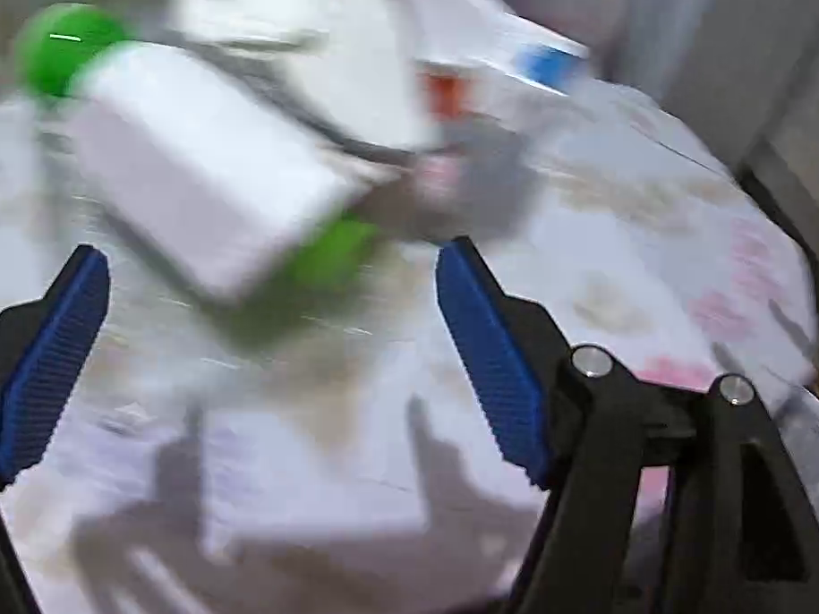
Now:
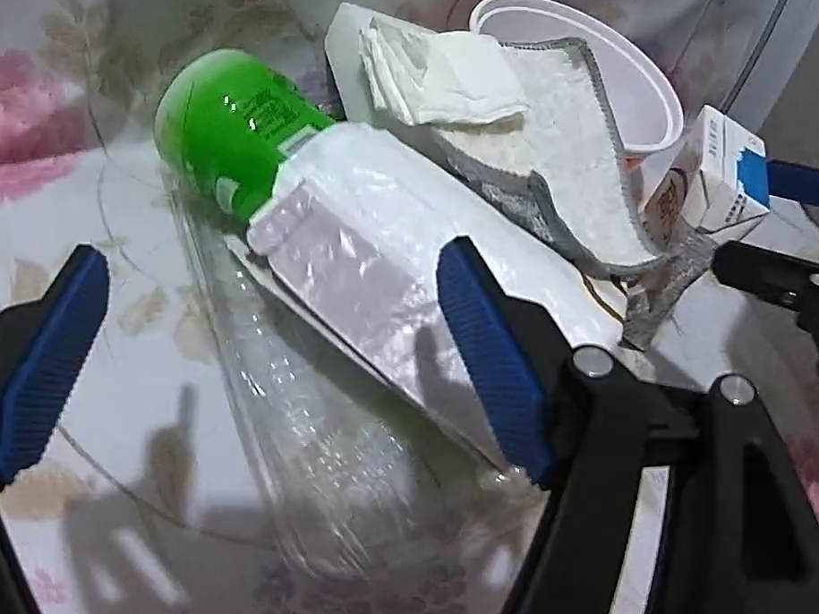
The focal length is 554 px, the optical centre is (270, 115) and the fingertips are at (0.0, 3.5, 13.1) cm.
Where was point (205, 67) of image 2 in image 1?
[49, 16]
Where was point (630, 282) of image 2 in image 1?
[398, 164]
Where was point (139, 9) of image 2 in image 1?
out of view
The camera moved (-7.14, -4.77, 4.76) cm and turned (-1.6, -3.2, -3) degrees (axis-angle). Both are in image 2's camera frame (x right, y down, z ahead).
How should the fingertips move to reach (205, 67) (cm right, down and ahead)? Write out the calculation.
Same point in image 1: (49, 16)
Lens distortion: too large to triangulate
Depth ≈ 24.8 cm
Right of the camera = (x - centre x) * depth / focal length = (205 - 270) * 24.8 / 554 = -2.9 cm
Down from the camera = (y - centre y) * depth / focal length = (67 - 115) * 24.8 / 554 = -2.1 cm
Offset = (right, down, depth) - fingertips = (-2.9, -2.1, 24.8) - (0.0, 3.5, 13.1) = (-2.9, -5.6, 11.7) cm
Between the fingers? no
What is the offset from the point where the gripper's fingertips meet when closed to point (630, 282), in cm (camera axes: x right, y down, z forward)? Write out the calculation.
Same point in image 1: (398, 164)
Lens distortion: too large to triangulate
Depth ≈ 17.7 cm
Right of the camera ≈ 14.2 cm
Down from the camera ≈ 6.6 cm
Offset = (right, down, depth) - fingertips = (14.2, 6.6, 17.7) - (0.0, 3.5, 13.1) = (14.2, 3.1, 4.6) cm
Between the fingers? no
